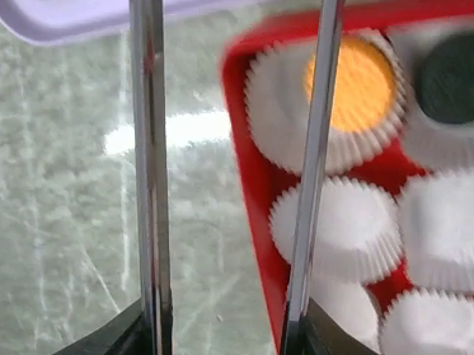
Does forward motion of 280 mm put the gripper's fingertips on the near side of the point level with the black cookie at pixel [469, 73]? (Y/N)
Answer:
N.
Compared with the orange swirl cookie at pixel [365, 76], is the black cookie at pixel [469, 73] on the right or the left in the picture?
Answer:
right
Does forward motion of 300 mm put the gripper's fingertips on the far side of the point level with the orange swirl cookie at pixel [365, 76]? (Y/N)
Answer:
Y.
